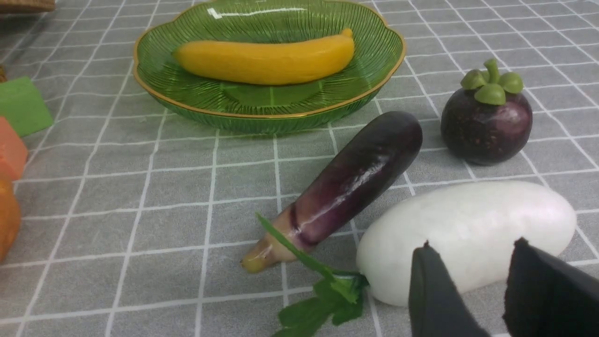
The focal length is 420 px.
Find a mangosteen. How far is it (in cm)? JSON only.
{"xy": [485, 121], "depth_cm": 29.7}
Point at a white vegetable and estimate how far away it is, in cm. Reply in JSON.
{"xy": [467, 234], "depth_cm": 21.2}
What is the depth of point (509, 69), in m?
0.432
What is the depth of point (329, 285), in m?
0.208
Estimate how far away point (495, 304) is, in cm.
24.1
